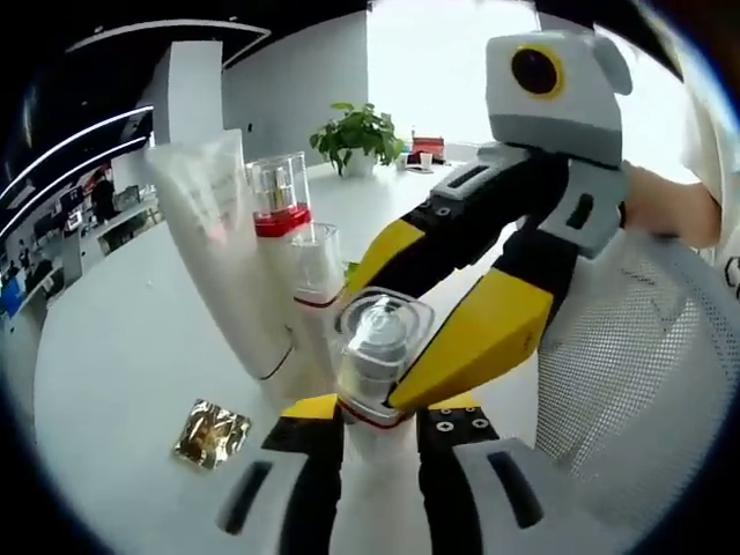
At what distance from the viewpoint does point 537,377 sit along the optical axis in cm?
16.8

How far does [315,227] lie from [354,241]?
0.874 ft

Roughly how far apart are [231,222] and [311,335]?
0.089m

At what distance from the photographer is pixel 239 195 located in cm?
11.3

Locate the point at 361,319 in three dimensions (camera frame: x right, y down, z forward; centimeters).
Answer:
(-0.4, 1.2, 6.5)

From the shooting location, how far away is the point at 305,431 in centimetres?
7.1

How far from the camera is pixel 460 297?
0.884 ft

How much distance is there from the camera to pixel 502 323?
0.168 ft

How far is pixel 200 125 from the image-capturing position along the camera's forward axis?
178.4 centimetres

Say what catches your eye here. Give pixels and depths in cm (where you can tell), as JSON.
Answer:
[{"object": "desk", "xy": [104, 383]}, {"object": "white tube", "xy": [220, 231], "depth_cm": 10.2}, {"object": "clear-capped bottle", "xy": [376, 348]}]

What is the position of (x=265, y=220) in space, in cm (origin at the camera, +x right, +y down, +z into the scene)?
(-6.7, -3.4, 13.6)

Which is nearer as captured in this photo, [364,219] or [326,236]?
[326,236]

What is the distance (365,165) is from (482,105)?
67.09 inches

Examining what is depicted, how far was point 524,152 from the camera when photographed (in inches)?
3.77

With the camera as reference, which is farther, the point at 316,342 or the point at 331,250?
the point at 316,342

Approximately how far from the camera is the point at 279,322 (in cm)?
15.6

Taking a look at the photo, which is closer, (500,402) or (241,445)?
(241,445)

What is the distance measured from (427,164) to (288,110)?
2202 mm
